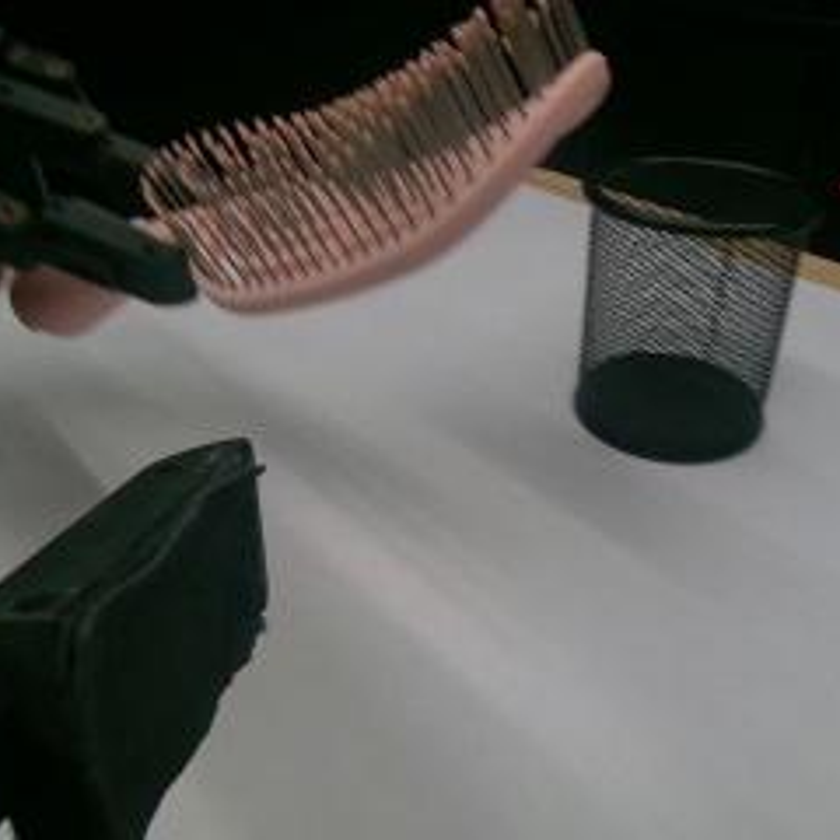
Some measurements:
Give the depth of the hairbrush near (313, 201) relative to the camera. Use cm. Format: JSON
Answer: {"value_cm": 18.7}
10 centimeters: is the cup wider than that? Format: JSON
Answer: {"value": false}
In the real world, how long is the cup? Use cm. Format: JSON
Answer: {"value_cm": 12.6}
